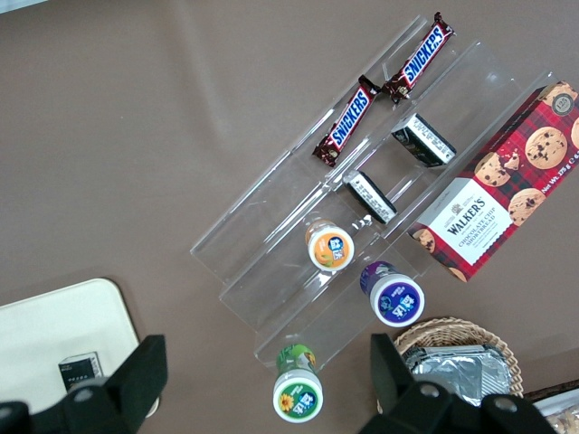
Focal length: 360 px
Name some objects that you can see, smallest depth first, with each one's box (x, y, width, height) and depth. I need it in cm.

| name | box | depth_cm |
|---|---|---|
| white bottle purple label | [360, 261, 62, 63] | 37.2 |
| white bottle green lid | [273, 369, 50, 54] | 39.8 |
| chocolate candy bar | [392, 113, 64, 54] | 43.2 |
| chocolate candy bar | [344, 170, 53, 54] | 44.2 |
| chocolate candy bar | [382, 12, 72, 92] | 50.6 |
| chocolate candy bar | [312, 75, 69, 92] | 51.7 |
| wicker basket | [394, 317, 129, 80] | 57.0 |
| clear plastic organizer tray | [192, 17, 363, 354] | 58.1 |

